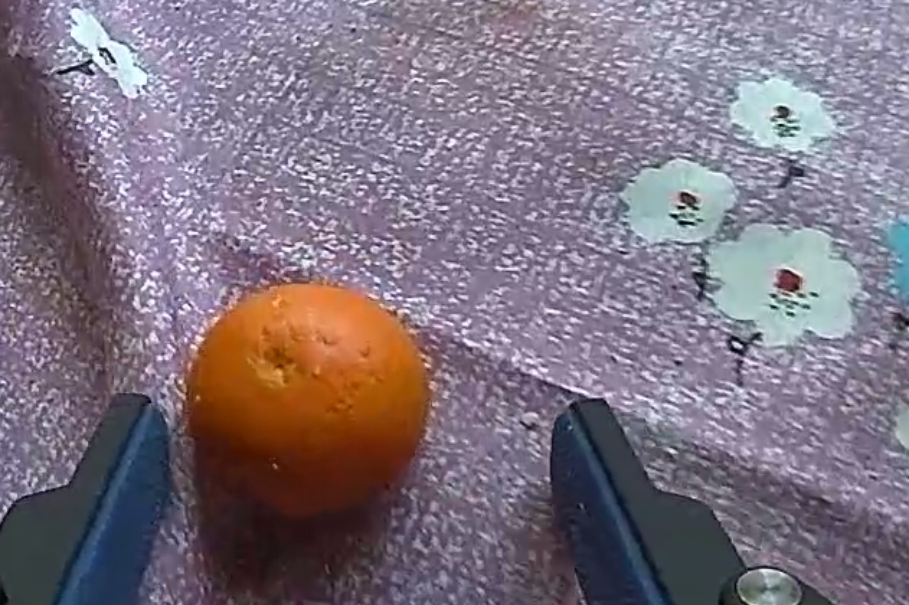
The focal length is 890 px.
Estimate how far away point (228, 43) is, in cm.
18.4
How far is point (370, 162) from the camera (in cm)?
16.2
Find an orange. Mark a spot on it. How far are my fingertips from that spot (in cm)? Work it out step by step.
Where the fingertips would meet: at (361, 428), depth ≈ 12.9 cm
Orange: at (307, 395), depth ≈ 11.3 cm
Ahead = object depth - fingertip depth = 11.3 - 12.9 = -1.6 cm
Right of the fingertips ≈ -0.7 cm
Down from the fingertips ≈ -0.9 cm
Total distance = √(ahead² + right² + down²) = √((-1.6)² + (-0.7)² + (-0.9)²) = 2.0 cm
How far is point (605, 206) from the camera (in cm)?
15.0
